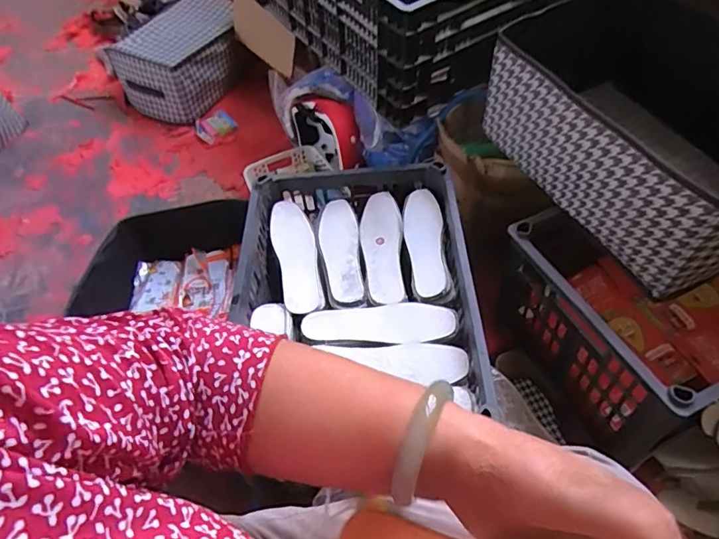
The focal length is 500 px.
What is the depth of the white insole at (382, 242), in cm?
82.1
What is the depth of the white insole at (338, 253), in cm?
83.1
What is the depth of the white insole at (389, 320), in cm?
73.1
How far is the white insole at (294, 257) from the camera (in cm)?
82.6
